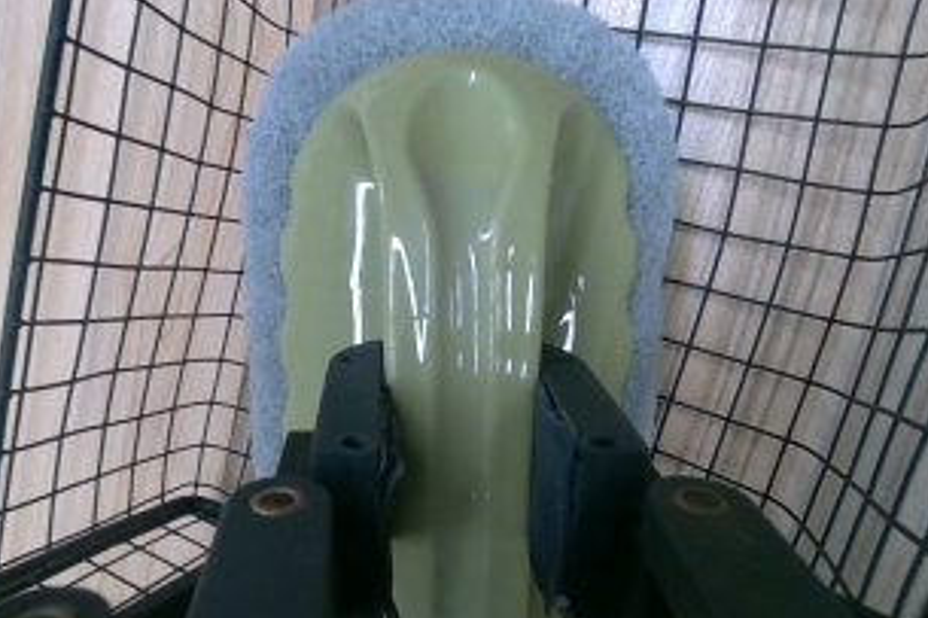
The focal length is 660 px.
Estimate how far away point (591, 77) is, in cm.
10.0
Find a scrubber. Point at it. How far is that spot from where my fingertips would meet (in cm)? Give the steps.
Where the fingertips would meet: pixel (439, 403), depth ≈ 11.4 cm
Scrubber: pixel (460, 162), depth ≈ 8.8 cm
Ahead = object depth - fingertip depth = 8.8 - 11.4 = -2.6 cm
Right of the fingertips ≈ 0.1 cm
Down from the fingertips ≈ -3.4 cm
Distance = sqrt(ahead^2 + right^2 + down^2) = sqrt((-2.6)^2 + 0.1^2 + (-3.4)^2) = 4.3 cm
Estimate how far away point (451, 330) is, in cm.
8.8
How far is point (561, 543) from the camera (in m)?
0.081
